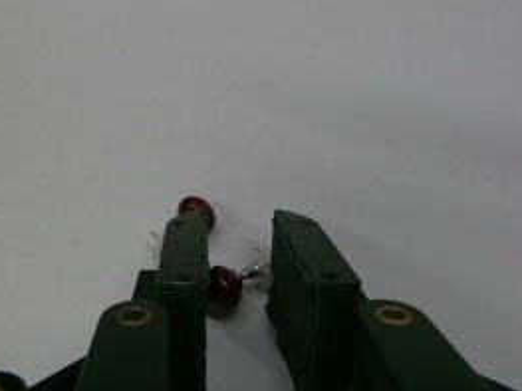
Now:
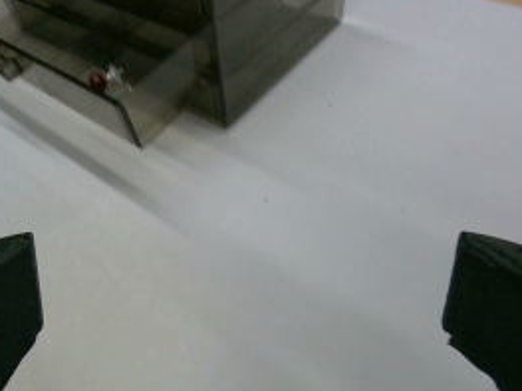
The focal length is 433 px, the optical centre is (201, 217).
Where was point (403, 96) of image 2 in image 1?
out of view
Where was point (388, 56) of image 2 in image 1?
out of view
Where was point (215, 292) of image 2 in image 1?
[50, 25]
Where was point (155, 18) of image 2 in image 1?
out of view
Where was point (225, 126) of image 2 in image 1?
out of view
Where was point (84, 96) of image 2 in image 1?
out of view
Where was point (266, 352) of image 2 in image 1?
[100, 61]
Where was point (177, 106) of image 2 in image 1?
out of view
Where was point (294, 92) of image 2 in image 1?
out of view
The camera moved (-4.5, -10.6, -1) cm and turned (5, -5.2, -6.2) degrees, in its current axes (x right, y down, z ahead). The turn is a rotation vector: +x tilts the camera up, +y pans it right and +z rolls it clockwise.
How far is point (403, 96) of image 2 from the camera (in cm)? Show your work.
In image 1: out of view, so can't triangulate
Depth by eye ≈ 26.2 cm
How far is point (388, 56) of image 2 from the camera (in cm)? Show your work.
In image 1: out of view, so can't triangulate
Depth by eye ≈ 28.6 cm
